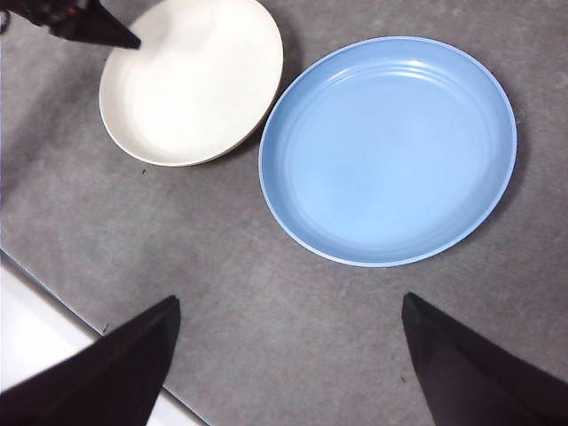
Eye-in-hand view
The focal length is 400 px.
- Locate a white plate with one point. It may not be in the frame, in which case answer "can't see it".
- (191, 80)
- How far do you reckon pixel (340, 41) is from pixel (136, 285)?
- Around 30.6cm.
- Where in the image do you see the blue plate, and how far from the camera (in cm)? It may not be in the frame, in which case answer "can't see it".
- (385, 151), 33.8cm
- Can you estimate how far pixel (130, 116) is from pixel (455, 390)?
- Roughly 42.3cm in a straight line.
